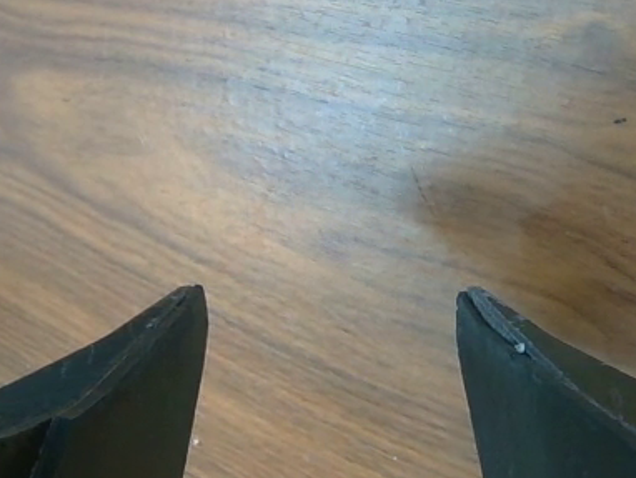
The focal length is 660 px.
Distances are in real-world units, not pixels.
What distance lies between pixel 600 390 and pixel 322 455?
0.16m

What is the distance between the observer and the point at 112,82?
232mm

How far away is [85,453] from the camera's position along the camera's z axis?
0.264 ft

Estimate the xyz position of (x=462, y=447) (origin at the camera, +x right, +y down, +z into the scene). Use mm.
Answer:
(44, 64, 202)

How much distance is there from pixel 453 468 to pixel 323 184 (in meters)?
0.10

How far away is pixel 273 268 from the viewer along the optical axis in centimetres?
21.9

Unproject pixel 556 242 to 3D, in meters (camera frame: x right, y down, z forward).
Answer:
(0.062, 0.001, 0.167)

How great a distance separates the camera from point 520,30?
0.511ft

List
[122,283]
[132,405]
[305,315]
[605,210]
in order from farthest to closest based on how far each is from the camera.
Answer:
[122,283] > [305,315] > [605,210] > [132,405]

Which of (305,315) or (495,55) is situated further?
(305,315)

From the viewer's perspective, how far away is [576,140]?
15.7cm

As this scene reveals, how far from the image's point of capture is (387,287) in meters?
0.20

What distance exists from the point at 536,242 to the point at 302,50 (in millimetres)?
85

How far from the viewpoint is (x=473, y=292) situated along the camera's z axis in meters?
0.14

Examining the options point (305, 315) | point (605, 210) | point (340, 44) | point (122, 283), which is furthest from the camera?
point (122, 283)

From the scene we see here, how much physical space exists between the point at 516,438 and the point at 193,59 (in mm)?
158

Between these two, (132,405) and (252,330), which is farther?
(252,330)

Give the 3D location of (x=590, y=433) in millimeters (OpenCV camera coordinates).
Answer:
(30, 21, 72)

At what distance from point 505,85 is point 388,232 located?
54mm

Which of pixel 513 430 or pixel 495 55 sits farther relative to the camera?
pixel 495 55

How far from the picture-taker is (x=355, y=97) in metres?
0.18

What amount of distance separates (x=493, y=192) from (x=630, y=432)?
4.37 inches

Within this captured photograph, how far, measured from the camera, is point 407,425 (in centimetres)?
21.1
